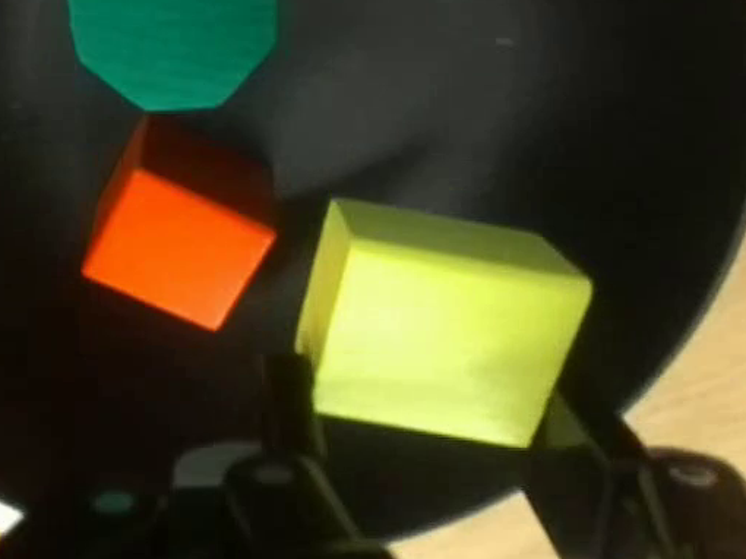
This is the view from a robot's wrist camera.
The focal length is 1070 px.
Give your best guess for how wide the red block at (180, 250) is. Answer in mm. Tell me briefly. 35 millimeters wide.
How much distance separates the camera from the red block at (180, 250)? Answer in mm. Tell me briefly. Somewhere near 221 millimeters.
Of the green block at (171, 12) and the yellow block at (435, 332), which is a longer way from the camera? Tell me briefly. The green block.
